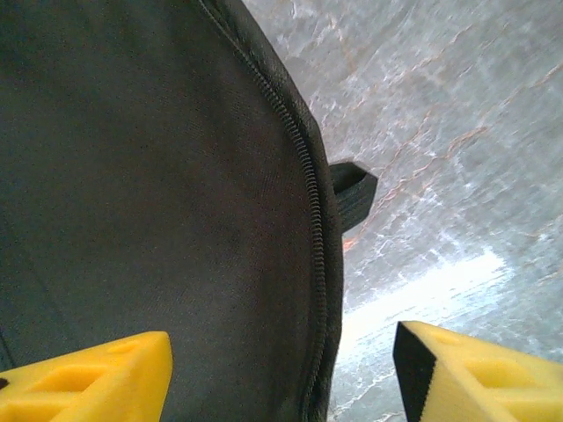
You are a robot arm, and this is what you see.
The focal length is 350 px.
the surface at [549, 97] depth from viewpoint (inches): 9
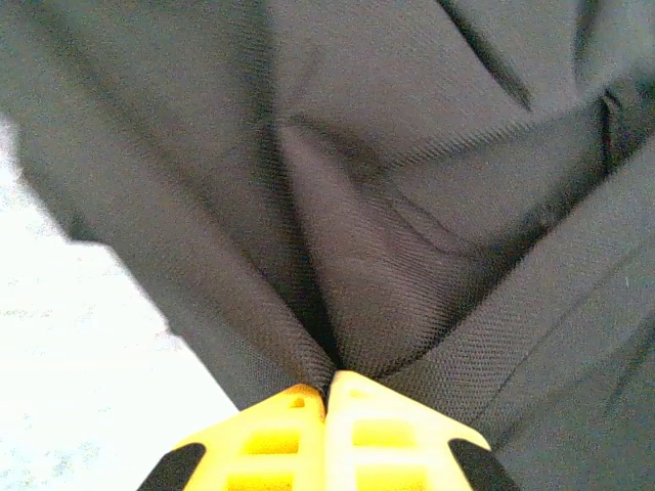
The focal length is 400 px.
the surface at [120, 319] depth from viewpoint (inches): 8
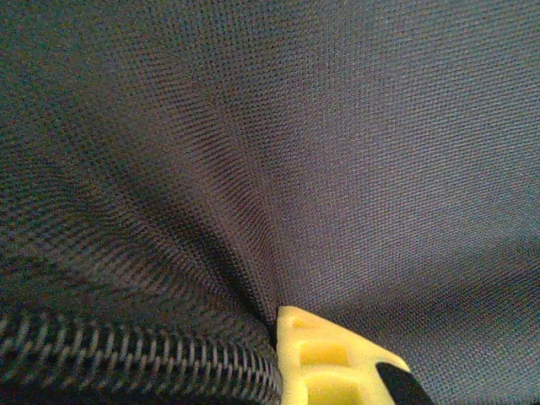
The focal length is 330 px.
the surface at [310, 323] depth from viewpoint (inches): 4
